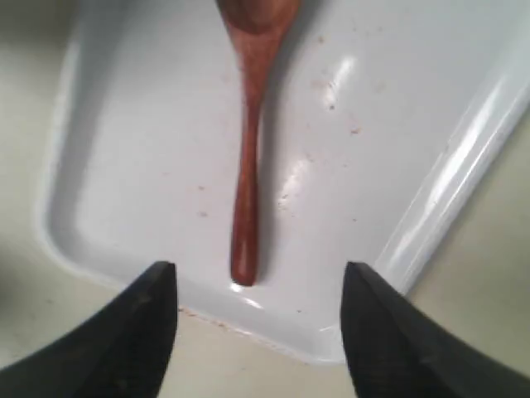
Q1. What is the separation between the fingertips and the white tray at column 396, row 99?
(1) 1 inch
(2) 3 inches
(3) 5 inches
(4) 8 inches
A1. 3

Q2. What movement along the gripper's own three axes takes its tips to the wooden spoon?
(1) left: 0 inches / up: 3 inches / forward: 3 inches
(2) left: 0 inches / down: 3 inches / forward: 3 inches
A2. 1

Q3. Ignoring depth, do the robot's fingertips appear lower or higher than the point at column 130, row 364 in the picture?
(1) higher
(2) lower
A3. 1

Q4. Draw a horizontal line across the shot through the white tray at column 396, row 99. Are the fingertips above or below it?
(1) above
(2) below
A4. 2

